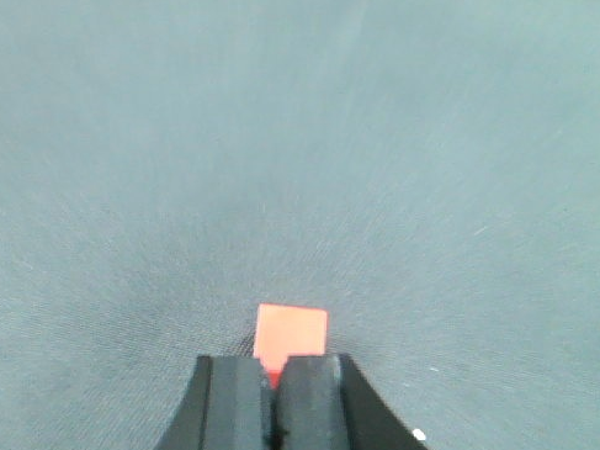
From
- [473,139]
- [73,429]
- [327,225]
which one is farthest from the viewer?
[473,139]

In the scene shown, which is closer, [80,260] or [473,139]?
[80,260]

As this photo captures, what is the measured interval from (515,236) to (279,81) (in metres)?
0.210

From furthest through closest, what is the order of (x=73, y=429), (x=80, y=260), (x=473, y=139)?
(x=473, y=139) > (x=80, y=260) > (x=73, y=429)

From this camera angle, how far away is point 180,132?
0.438 metres

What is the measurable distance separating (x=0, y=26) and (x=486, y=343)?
0.444 metres

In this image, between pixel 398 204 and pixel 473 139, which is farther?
pixel 473 139

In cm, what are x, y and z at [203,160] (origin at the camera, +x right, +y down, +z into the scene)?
(-6.7, -4.5, 42.4)

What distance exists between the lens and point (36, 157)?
1.360 feet

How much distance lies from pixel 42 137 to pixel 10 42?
114 mm

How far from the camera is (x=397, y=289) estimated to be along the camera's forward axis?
1.228 feet

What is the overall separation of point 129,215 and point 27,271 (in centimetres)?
7.1

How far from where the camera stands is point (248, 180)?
16.38 inches

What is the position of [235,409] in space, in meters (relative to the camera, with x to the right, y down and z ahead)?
(-0.010, 0.030, 0.098)

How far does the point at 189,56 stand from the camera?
0.490 m

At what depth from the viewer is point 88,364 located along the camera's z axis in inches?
13.01

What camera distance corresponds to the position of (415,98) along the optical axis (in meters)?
0.477

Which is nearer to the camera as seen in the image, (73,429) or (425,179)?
(73,429)

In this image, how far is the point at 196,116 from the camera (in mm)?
450

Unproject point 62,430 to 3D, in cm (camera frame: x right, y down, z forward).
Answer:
(-12.3, 10.6, 30.9)

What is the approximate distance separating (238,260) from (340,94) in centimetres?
17.2

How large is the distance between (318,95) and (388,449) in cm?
40.5

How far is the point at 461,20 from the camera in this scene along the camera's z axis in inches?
21.17
